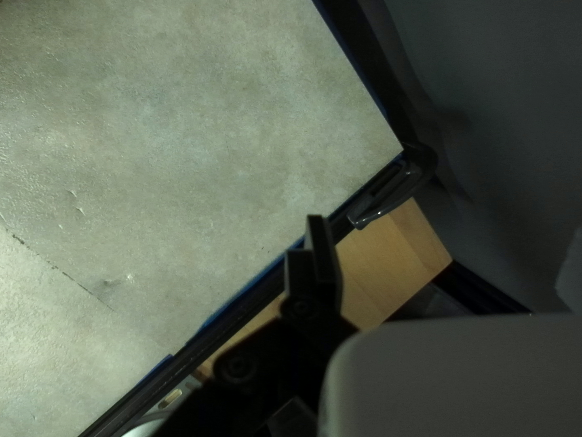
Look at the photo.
- the depth at the point at (8,84)? No need to be exact. Use a full sentence.
- The point at (8,84) appears at a camera distance of 30 centimeters.
- The point at (24,268): less than 20 centimeters from camera? Reply YES or NO.
- NO
- Who's closer to the camera, the point at (279,409) or the point at (419,225)? Use a full sentence.
- From the camera's viewpoint, the closer of the point at (279,409) and the point at (419,225) is the point at (279,409).
- Of the point at (132,86) and the point at (460,244), which lies nearer to the camera? Use a full sentence.
- Between the point at (132,86) and the point at (460,244), the one more in the foreground is the point at (132,86).
- the depth at the point at (26,96)? No need to be exact. Answer in a sentence.
- The distance between the camera and the point at (26,96) comes out to 30 centimeters.
- How much distance lies between the point at (132,86) and the point at (419,225), point to point? No need to be exact. Use a full sentence.
- The Euclidean distance from the point at (132,86) to the point at (419,225) measures 32 centimeters.
